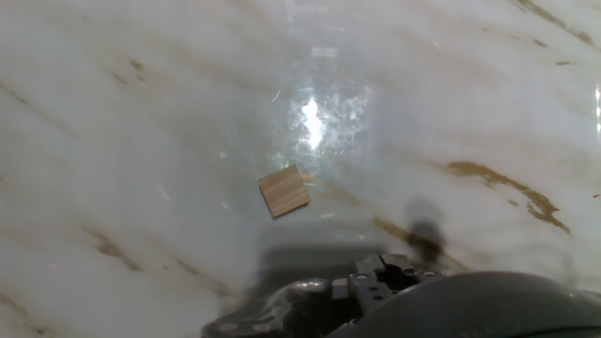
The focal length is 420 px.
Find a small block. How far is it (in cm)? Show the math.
Pixel: (283, 186)
Edges: (264, 200), (302, 183)
Apparent size = √((302 − 264)² + (200 − 183)²) = 42 px
Actual size ≈ 3.3 cm
Depth = focal length × actual size ÷ apparent size = 420 × 3.3 ÷ 42 = 33.0 cm
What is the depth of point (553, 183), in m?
0.341
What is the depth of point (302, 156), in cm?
33.6
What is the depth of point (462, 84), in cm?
34.1
